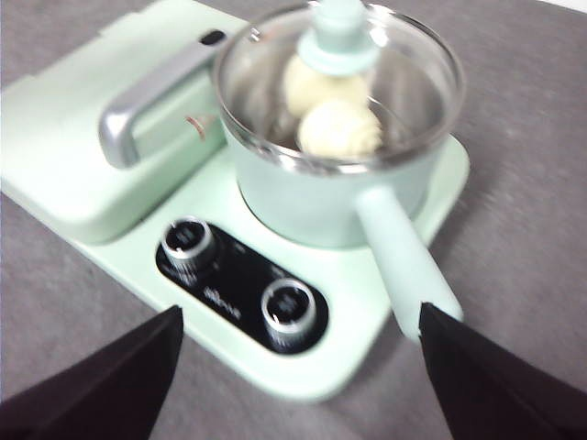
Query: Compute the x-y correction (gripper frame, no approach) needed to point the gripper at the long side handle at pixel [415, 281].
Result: Right by 2.2 in; down by 1.3 in.
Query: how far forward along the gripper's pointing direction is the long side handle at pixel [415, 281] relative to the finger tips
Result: 3.1 in.
